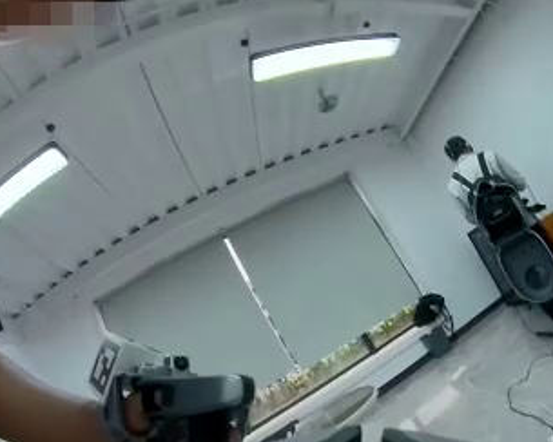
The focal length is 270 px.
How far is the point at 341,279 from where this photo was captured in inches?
121.43

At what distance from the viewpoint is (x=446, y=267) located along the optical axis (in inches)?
114.20

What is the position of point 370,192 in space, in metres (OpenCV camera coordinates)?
(1.158, -0.392, 3.398)

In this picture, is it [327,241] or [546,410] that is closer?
[546,410]

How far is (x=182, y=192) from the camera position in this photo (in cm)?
310.2

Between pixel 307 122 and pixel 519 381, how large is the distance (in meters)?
3.051

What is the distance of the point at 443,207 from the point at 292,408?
3.161 m

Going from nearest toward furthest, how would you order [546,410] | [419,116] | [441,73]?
[546,410] → [441,73] → [419,116]

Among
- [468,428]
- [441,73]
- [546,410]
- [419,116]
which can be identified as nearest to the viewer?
[546,410]

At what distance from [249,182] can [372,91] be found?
5.622 ft

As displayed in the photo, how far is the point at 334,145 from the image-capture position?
140.81 inches

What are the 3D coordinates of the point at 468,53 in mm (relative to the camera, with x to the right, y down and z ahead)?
(1791, -1910, 2336)

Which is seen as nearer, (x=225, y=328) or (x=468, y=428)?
(x=468, y=428)

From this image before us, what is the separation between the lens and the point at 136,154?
7.946 ft

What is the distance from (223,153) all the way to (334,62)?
138.7 cm

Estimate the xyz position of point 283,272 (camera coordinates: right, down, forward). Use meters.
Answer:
(0.070, 0.586, 3.178)

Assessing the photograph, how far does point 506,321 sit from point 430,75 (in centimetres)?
290.1

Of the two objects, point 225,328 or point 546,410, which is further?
point 225,328

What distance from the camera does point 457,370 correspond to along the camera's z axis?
1.723m

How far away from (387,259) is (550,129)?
2.274 meters

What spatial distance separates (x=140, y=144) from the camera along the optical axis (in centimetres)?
235.4

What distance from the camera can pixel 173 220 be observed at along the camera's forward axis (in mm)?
3232

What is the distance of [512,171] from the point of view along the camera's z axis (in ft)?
4.424
